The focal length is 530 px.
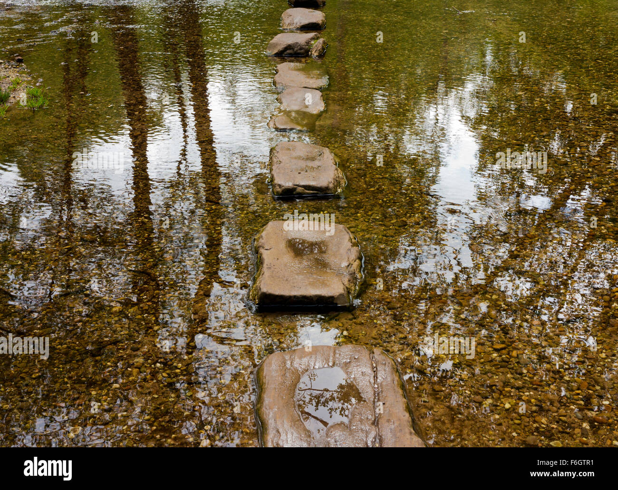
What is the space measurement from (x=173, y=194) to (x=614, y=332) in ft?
12.5

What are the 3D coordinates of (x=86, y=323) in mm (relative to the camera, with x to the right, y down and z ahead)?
(-1470, 520, 3496)

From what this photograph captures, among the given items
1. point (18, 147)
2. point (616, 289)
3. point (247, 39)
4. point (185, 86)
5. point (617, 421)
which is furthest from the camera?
point (247, 39)

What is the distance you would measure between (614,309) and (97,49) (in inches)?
347

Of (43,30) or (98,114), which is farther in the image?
(43,30)

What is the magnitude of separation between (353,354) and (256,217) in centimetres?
195

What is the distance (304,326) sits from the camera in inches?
139

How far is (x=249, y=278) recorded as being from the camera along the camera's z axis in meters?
3.94

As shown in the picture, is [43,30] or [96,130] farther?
[43,30]

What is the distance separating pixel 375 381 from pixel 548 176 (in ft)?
11.0

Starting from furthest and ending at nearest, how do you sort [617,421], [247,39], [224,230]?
[247,39] > [224,230] > [617,421]

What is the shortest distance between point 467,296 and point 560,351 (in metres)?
0.71

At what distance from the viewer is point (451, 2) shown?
1262cm

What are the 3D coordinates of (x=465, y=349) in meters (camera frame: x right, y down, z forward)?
(0.98, 0.66, 3.33)

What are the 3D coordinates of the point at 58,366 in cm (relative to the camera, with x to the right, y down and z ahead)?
(-150, 73, 317)

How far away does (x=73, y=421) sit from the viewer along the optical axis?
2818mm

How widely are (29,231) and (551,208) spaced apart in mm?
4554

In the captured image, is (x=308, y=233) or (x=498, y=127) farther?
(x=498, y=127)

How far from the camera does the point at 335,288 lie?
3.68 meters

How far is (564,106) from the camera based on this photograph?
22.1ft

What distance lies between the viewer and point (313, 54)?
9.21m

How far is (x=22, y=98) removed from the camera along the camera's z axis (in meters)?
7.10

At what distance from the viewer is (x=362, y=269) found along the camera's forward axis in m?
4.05
